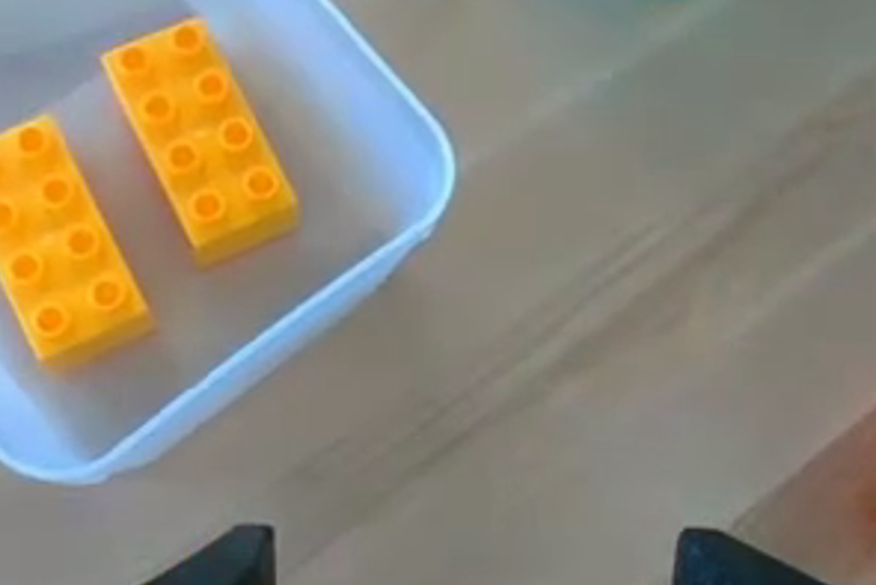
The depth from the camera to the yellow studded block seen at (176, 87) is 27cm.
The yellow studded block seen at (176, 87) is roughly 3cm across.
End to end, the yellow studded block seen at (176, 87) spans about 7cm.
